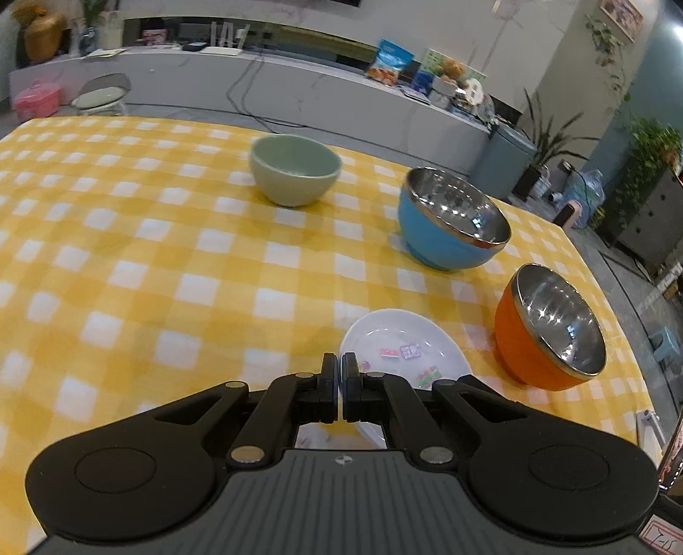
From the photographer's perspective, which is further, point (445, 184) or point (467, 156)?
point (467, 156)

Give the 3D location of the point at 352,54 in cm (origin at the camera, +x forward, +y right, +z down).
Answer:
(143.5, 5.8, -121.0)

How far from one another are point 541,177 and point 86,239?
237.2cm

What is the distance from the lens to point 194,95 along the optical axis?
1.314m

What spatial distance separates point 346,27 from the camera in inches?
51.66

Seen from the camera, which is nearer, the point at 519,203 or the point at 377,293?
the point at 377,293

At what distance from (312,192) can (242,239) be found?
0.082 metres

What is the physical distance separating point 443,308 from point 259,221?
196 mm

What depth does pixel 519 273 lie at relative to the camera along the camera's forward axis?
0.255m

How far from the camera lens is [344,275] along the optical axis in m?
0.287

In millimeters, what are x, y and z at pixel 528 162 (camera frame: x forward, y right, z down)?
(1394, 968, -601)

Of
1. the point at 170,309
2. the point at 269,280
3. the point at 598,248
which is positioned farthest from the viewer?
the point at 598,248

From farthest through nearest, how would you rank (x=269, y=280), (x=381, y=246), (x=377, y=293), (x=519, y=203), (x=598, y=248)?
(x=598, y=248), (x=519, y=203), (x=381, y=246), (x=377, y=293), (x=269, y=280)

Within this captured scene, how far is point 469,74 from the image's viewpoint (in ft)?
4.767

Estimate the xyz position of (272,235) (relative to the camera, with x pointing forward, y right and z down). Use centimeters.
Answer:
(29.6, -6.5, -4.0)

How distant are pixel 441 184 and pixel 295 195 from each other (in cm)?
16.3

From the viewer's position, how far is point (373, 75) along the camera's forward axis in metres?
1.473

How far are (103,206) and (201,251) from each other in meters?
0.132

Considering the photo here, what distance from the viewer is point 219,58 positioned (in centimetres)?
119.1

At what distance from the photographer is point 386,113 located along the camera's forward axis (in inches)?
57.41

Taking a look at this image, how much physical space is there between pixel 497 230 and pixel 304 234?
0.682 ft

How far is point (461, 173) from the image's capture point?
5.576 feet

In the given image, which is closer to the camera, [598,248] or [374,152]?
[374,152]
